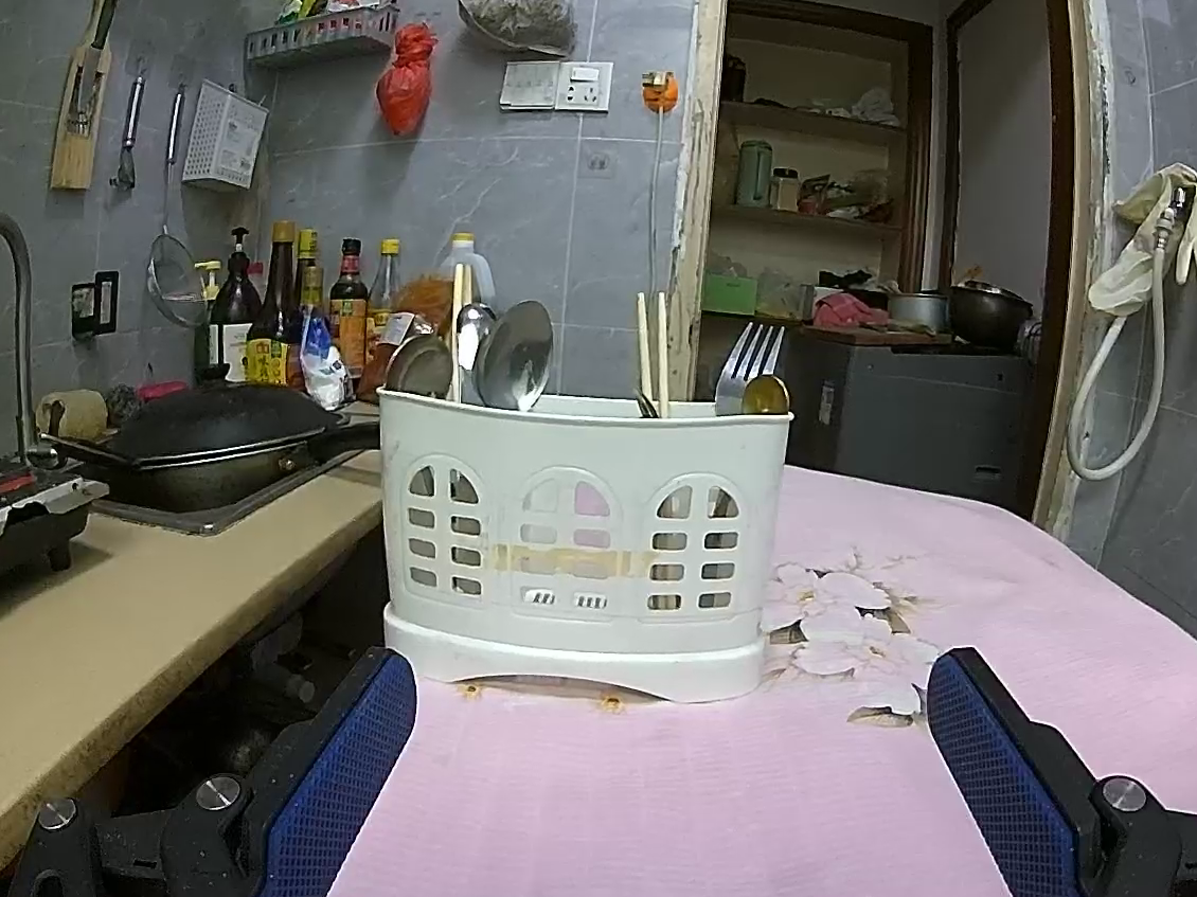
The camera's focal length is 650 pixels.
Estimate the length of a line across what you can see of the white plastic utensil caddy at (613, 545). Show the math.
Real size ~ 17.4 cm
Edge pixels: (384, 525), (769, 559)
Size in pixels = sqrt((769 - 384)**2 + (559 - 525)**2) = 386 px
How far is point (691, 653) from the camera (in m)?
0.28
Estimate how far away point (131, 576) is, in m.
0.30
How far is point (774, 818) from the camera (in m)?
0.21
